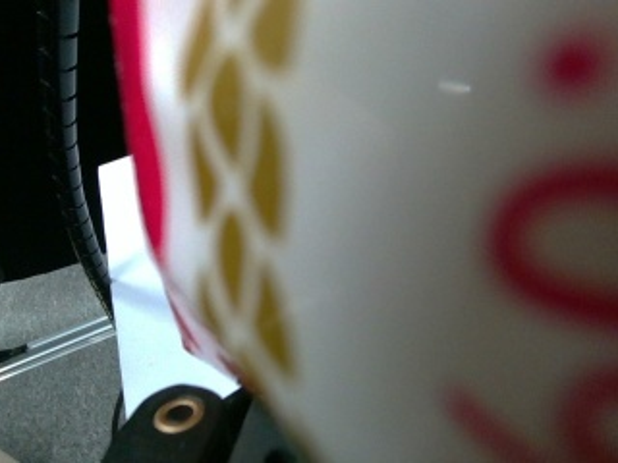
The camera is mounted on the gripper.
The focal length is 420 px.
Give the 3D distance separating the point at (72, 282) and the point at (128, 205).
121.2 cm
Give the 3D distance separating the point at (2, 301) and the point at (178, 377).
146.9 cm
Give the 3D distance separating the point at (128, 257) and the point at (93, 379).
94.5 cm
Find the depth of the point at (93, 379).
104.2 cm
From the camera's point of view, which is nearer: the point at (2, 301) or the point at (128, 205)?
the point at (128, 205)
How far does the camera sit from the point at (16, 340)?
118.7 cm
